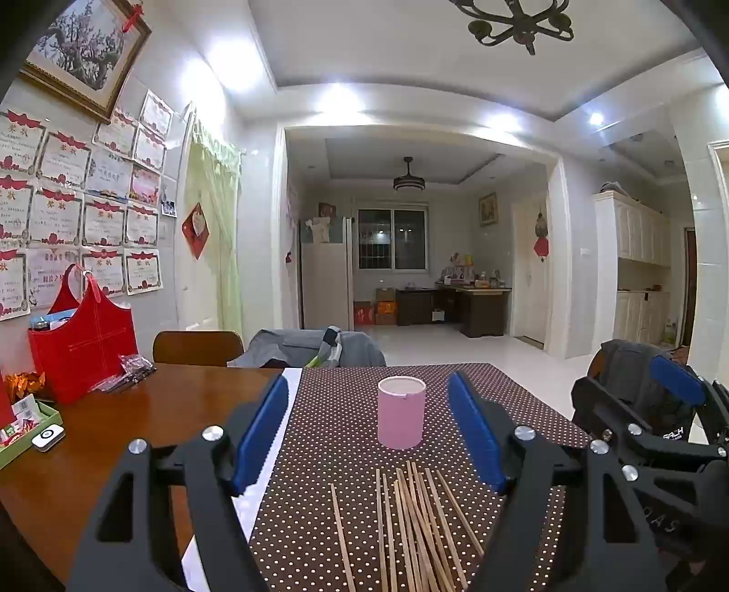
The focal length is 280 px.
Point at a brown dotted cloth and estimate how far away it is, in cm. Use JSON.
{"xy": [346, 410], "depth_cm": 56.5}
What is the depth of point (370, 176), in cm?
437.5
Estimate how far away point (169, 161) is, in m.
1.09
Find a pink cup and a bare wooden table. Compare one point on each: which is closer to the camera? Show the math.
Pink cup: at (401, 412), depth: about 41.5 cm
Bare wooden table: at (173, 410), depth: about 48.7 cm
Depths: 41.5 < 48.7
Closer: pink cup
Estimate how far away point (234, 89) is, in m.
1.56
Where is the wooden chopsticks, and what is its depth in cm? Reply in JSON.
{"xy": [413, 524], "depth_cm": 25.5}
